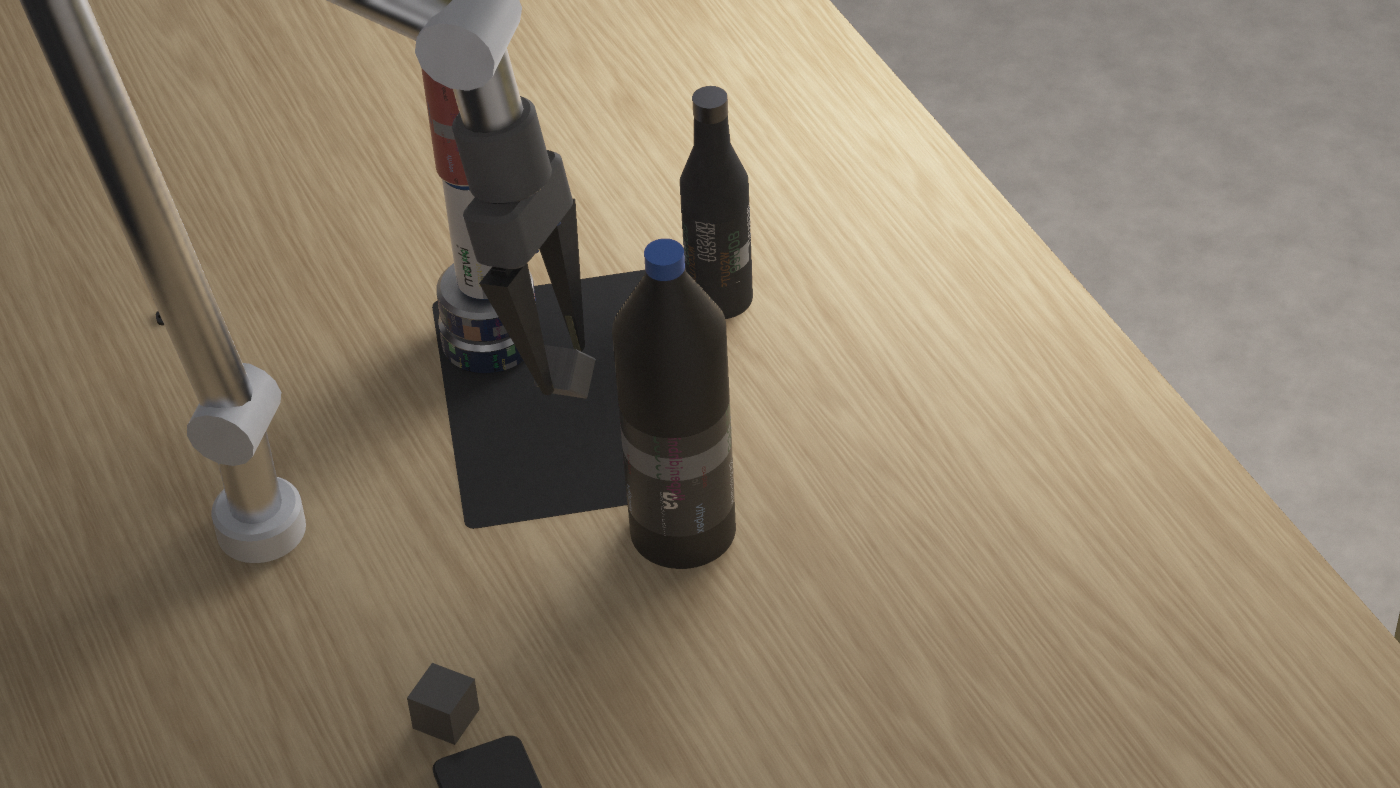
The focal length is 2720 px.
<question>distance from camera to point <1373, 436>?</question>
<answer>Somewhere near 360 centimetres.</answer>
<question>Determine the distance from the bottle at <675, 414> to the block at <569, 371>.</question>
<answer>That's roughly 12 centimetres.</answer>
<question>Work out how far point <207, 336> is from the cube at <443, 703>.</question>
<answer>About 34 centimetres apart.</answer>
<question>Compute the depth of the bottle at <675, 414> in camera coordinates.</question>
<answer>210 centimetres, roughly.</answer>
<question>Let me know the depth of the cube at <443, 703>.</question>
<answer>I'd say 209 centimetres.</answer>
